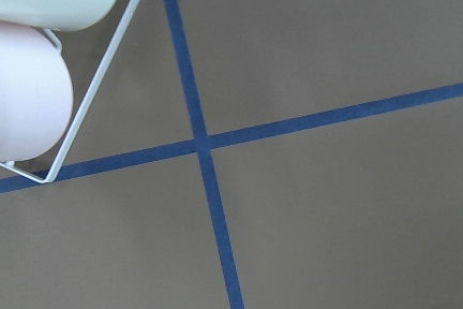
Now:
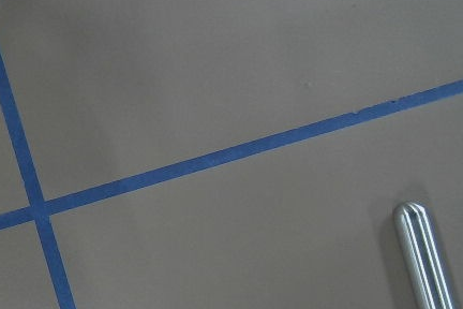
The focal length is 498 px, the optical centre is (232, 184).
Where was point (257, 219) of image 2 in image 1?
[405, 170]
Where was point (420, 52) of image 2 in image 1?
out of view
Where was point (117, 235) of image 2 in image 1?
[271, 173]
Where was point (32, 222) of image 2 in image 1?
[195, 154]
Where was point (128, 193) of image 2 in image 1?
[284, 135]
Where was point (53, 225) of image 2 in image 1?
[213, 159]
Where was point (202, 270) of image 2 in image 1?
[348, 215]
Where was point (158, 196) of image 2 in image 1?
[312, 140]
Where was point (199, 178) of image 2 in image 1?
[353, 126]
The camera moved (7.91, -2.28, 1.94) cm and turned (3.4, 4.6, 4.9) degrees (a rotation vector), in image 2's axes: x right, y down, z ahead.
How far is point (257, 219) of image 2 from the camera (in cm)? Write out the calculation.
Match in image 1: (405, 170)
Lens distortion: small
Corrected for the turn = (405, 170) rotated by (-3.4, -4.6, -4.9) degrees = (361, 187)
Parallax in x = 361 - 257 = 104 px
Pixels from centre = 361 - 232 = 129 px
Depth = (focal length * move right - pixels from centre * move ahead) / parallax = (498 * 7.91 - 129 * 1.94) / 104 = (3939.18 - 250.26) / 104 = 3688.92 / 104 = 35.5 cm
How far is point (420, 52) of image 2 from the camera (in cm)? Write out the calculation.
Match in image 1: out of view, so can't triangulate
Depth by eye ≈ 37.9 cm
